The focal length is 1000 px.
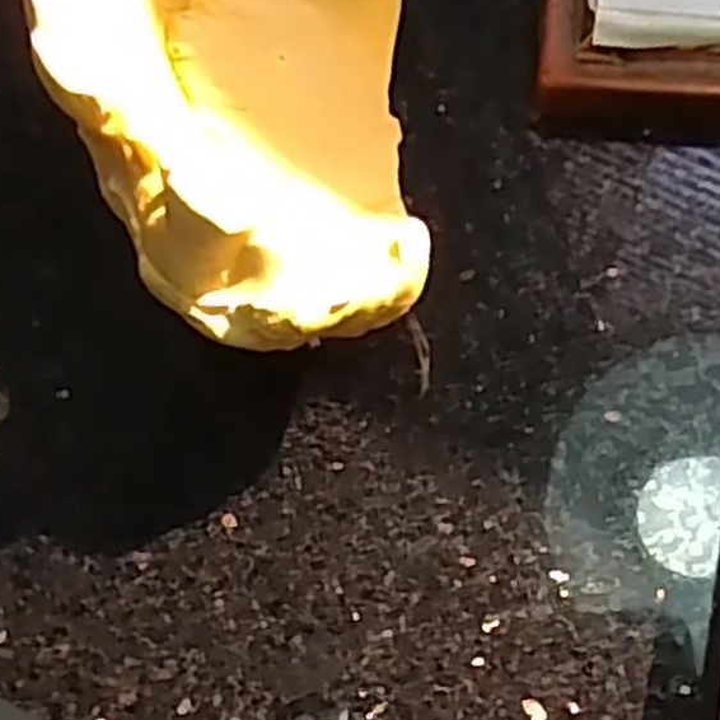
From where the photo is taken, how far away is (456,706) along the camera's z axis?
0.442ft

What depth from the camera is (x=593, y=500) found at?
0.144 m

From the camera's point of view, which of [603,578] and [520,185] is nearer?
[603,578]

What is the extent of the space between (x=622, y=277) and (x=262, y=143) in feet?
0.187

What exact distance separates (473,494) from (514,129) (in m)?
0.059

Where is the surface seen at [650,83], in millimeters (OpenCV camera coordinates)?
(44, -41, 159)

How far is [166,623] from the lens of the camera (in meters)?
0.142

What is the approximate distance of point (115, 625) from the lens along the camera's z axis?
14.2 cm

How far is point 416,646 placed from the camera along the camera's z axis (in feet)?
0.453

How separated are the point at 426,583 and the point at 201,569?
0.033 metres

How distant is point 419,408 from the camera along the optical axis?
15.0 centimetres

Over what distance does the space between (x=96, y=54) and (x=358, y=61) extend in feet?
0.123

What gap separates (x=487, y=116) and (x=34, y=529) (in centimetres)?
9.4

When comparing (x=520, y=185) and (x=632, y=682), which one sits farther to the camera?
(x=520, y=185)

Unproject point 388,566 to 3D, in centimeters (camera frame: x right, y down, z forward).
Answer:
(0.4, 3.0, 14.2)

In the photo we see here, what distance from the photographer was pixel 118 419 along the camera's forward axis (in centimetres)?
15.4

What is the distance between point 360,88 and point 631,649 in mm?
90

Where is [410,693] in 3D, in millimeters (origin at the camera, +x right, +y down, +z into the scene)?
(7, 47, 136)

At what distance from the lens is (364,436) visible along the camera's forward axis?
5.88 inches

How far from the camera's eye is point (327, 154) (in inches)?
5.93
